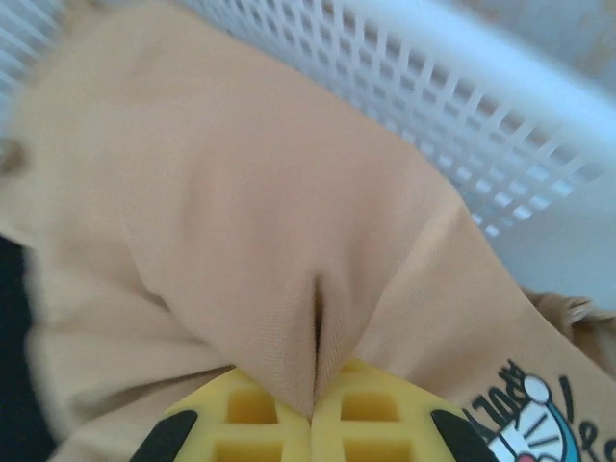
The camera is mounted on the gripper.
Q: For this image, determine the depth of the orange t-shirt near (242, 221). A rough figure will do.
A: 14 cm
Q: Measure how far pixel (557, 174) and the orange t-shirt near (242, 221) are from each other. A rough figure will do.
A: 13 cm
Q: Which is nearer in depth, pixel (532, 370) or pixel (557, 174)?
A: Pixel (532, 370)
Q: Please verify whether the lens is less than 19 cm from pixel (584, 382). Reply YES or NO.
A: YES
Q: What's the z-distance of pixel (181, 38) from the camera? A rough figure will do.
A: 19 cm
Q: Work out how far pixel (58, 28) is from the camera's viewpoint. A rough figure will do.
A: 22 cm
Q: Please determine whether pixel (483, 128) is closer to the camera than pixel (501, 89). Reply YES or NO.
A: NO
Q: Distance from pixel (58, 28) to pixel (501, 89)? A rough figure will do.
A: 24 cm
